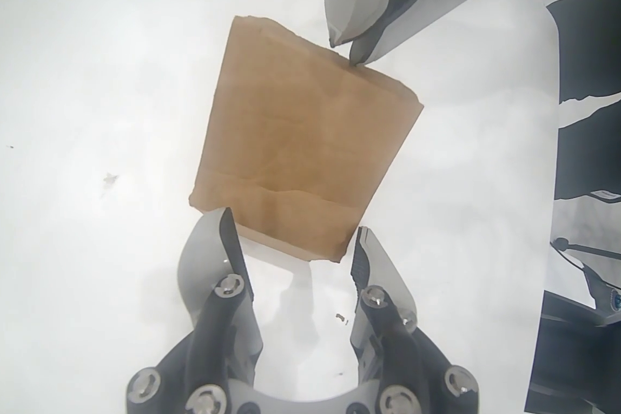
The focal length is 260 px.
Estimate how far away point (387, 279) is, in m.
0.10
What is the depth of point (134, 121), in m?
0.20
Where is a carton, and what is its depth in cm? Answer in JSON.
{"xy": [300, 151], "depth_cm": 11.5}
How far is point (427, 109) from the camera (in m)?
0.26
